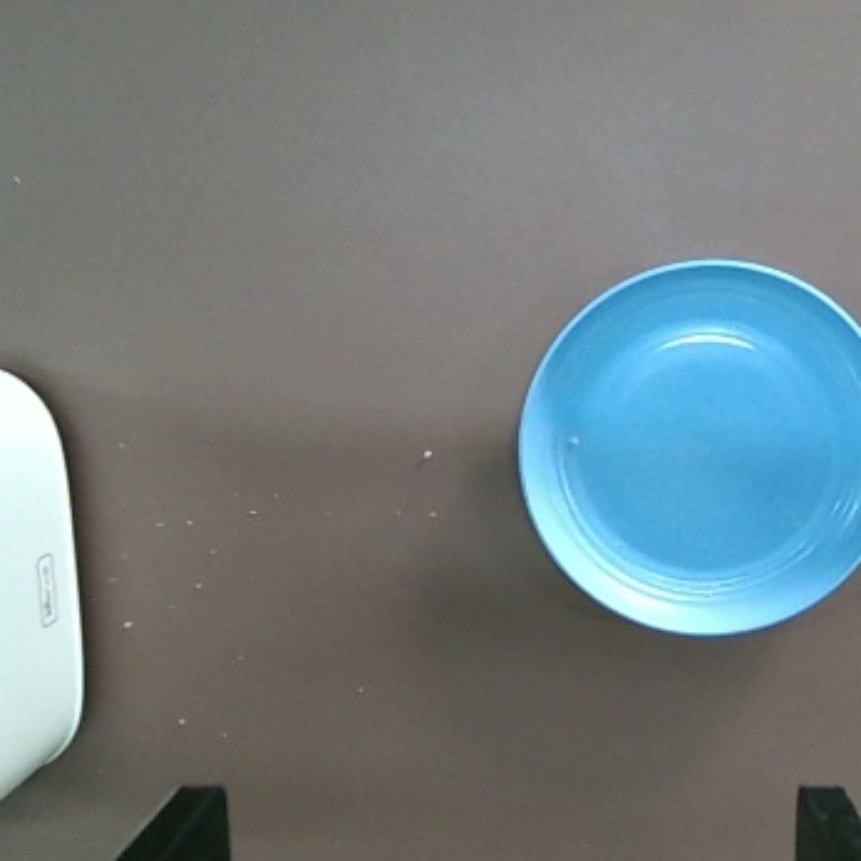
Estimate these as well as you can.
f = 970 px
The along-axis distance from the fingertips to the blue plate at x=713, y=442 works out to 35.6 centimeters.
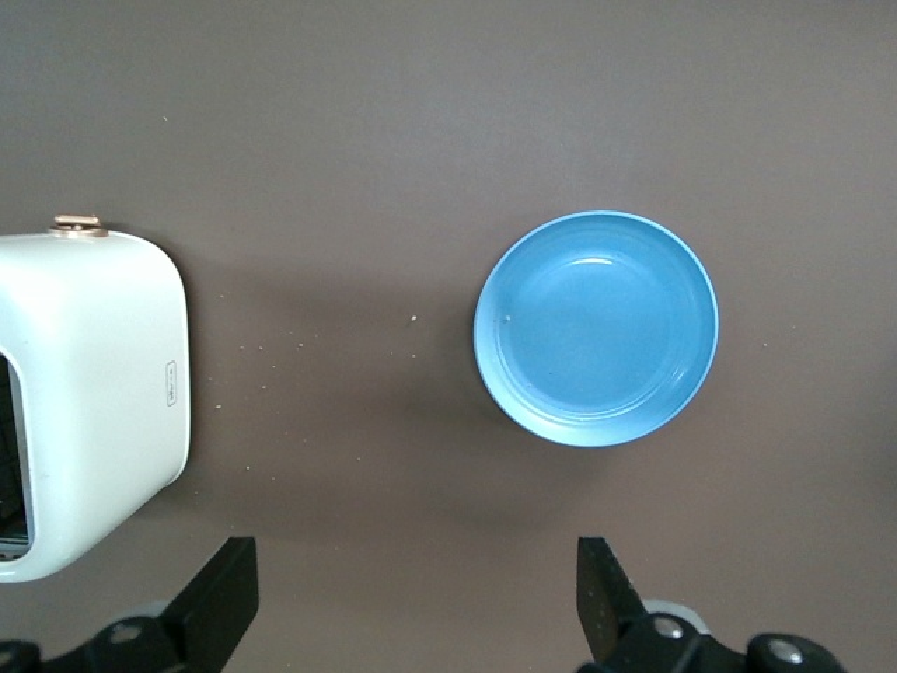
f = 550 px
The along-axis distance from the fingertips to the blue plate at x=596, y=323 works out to 30.2 centimeters.
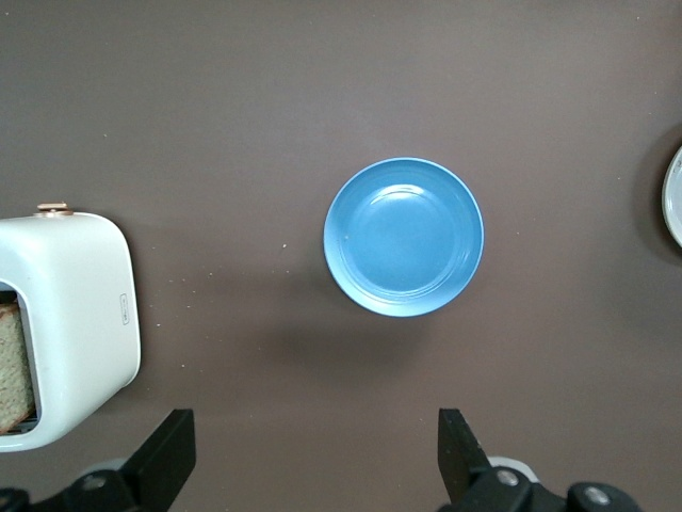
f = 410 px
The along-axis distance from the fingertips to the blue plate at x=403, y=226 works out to 36.9 centimeters.
